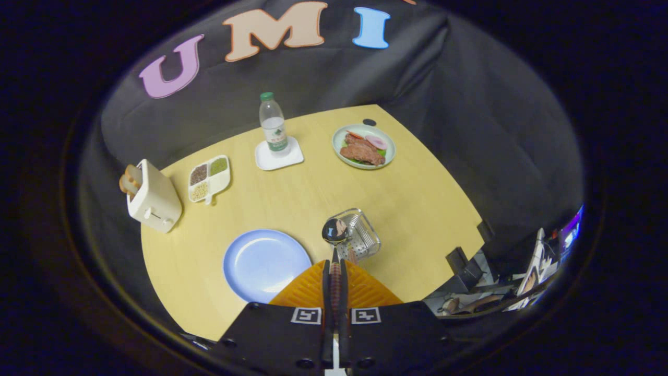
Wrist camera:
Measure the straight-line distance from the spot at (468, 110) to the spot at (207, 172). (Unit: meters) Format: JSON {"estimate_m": 1.108}
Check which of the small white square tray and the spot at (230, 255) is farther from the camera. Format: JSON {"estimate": "small white square tray"}
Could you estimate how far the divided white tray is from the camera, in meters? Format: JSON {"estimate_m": 0.417}
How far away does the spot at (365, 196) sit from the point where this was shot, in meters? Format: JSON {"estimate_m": 0.454}
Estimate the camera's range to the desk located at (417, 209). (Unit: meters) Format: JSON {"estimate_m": 0.443}
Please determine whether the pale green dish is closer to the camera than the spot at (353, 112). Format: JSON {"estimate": true}
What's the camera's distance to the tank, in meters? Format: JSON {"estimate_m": null}
